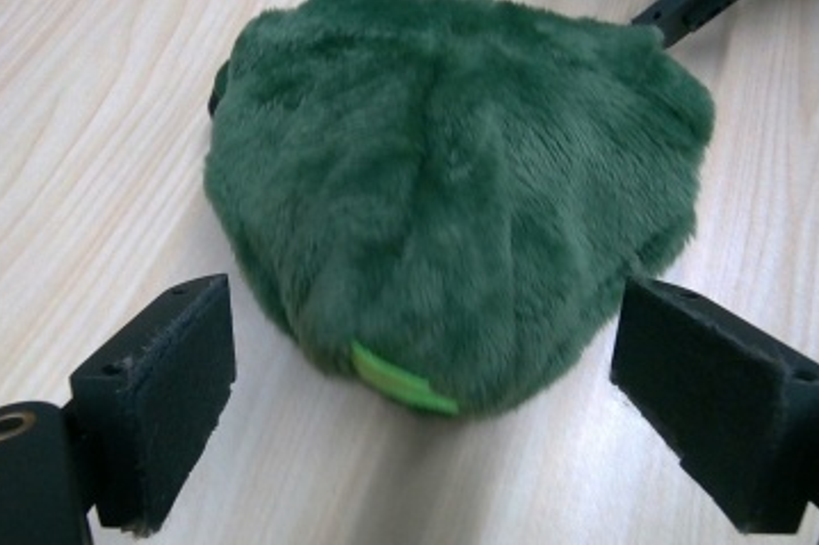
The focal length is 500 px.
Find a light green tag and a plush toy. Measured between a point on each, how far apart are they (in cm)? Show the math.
Light green tag: pixel (400, 377), depth ~ 12.5 cm
Plush toy: pixel (457, 190), depth ~ 12.4 cm
Gap in the image plane ~ 4.9 cm
Depth gap = 12.5 - 12.4 = 0.1 cm
Straight-line distance = sqrt(gap in the image plane**2 + depth gap**2) = sqrt(4.9**2 + 0.1**2) = 4.9 cm
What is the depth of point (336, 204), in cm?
12.7
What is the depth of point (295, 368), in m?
0.171
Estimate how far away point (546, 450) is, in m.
0.158
